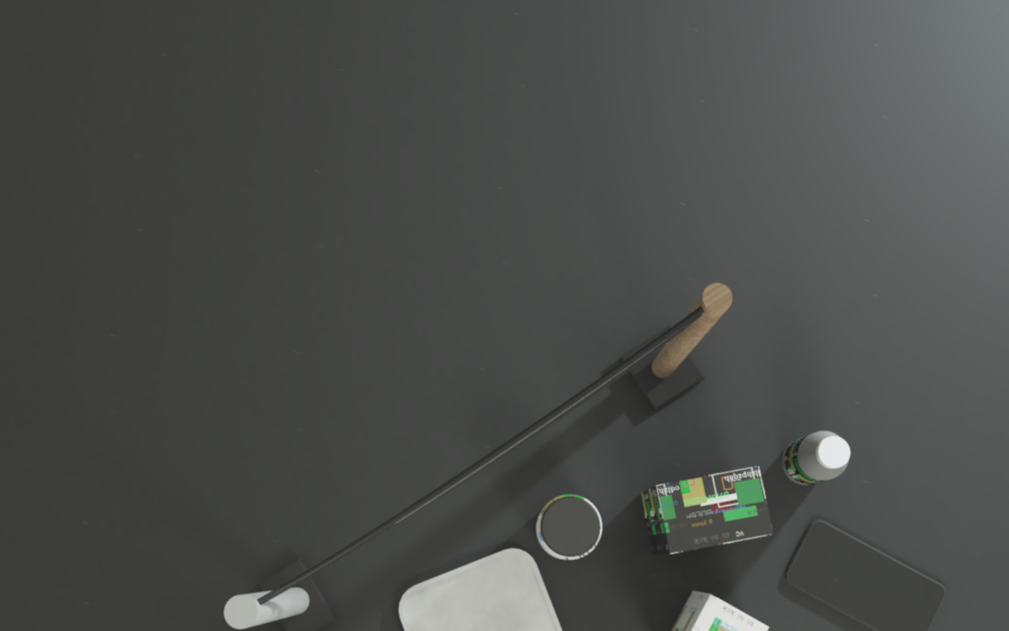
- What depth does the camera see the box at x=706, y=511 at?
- 1.34 m
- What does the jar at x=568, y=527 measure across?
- 0.06 m
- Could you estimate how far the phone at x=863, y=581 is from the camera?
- 1.48 m
